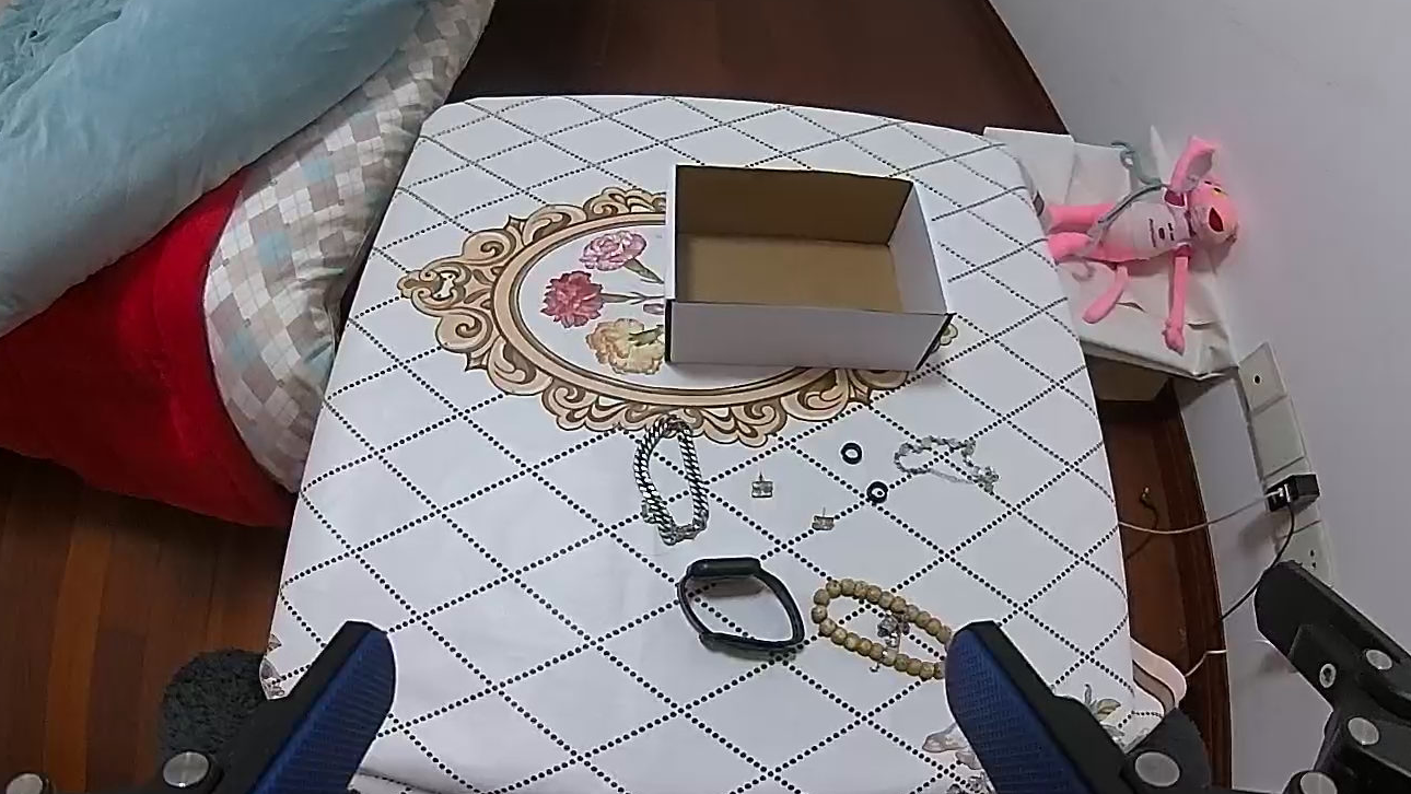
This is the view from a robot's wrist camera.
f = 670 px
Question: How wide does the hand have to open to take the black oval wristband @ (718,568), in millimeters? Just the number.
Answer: 66

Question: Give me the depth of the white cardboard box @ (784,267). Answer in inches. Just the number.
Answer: 18.7

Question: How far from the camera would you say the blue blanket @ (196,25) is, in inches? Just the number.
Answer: 15.0

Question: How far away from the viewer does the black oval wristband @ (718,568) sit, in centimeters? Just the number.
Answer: 37.8

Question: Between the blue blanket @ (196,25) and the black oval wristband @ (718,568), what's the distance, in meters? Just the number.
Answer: 0.594

